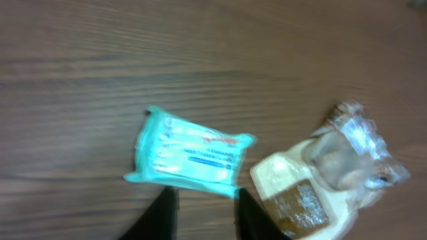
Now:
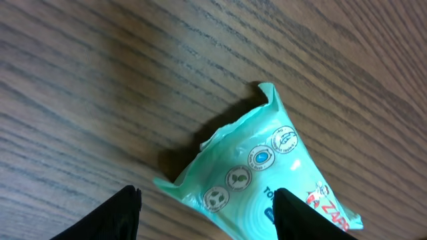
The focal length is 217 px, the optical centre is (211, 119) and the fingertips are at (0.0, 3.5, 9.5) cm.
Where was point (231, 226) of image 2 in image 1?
[177, 175]
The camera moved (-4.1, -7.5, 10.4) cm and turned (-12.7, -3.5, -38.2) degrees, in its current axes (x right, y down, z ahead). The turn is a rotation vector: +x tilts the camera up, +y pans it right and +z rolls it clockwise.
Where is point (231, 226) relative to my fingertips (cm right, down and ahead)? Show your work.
Match in image 1: (177, 175)
Lens distortion: small
With the camera's turn undone = (177, 175) rotated by (12.7, 3.5, 38.2) degrees = (179, 101)
Shift in y = 101 - 226 = -125 px
Pixels from centre = 101 - 119 = -18 px
Depth = (focal length * move down - pixels from centre * move ahead) / shift = (217 * (-7.5) - (-18) * 10.4) / (-125) = (-1627.5 - (-187.2)) / (-125) = -1440.3 / (-125) = 11.5 cm
Right of the camera = (x - centre x) * depth / focal length = (231 - 211) * 11.5 / 217 = 1.1 cm
Down from the camera = (y - centre y) * depth / focal length = (226 - 119) * 11.5 / 217 = 5.7 cm
From the fingertips = (right, down, depth) - fingertips = (1.1, 5.7, 11.5) - (0.0, 3.5, 9.5) = (1.1, 2.2, 2.0) cm
Would the fingertips close on that exact spot? no
